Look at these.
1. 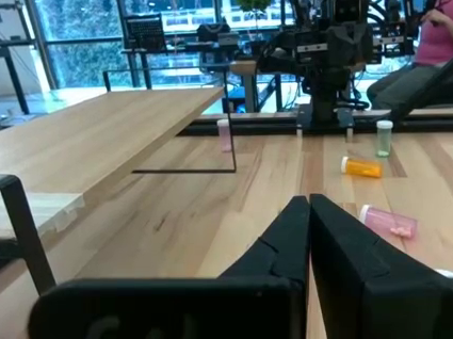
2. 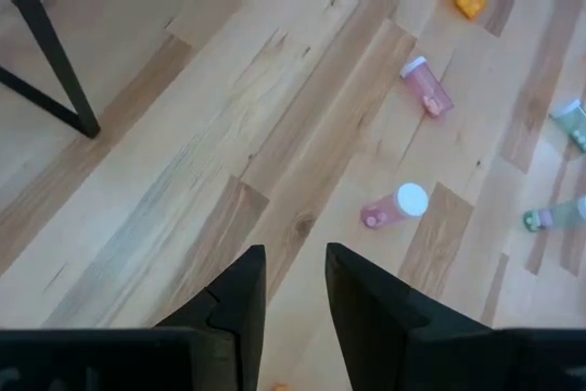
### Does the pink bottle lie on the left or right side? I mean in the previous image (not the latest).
right

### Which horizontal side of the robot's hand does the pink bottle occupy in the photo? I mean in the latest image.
right

